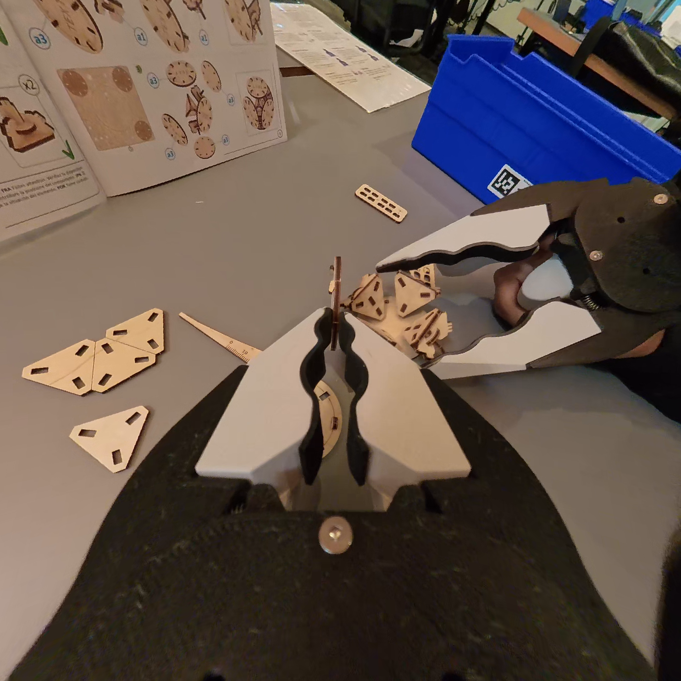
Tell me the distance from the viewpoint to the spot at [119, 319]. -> 6.3 in
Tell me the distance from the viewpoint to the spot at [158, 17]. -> 6.9 in
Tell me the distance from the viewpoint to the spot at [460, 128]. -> 12.9 in
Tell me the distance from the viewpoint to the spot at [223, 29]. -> 8.2 in
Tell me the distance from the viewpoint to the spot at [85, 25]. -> 6.0 in
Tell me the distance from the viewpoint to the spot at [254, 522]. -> 2.0 in
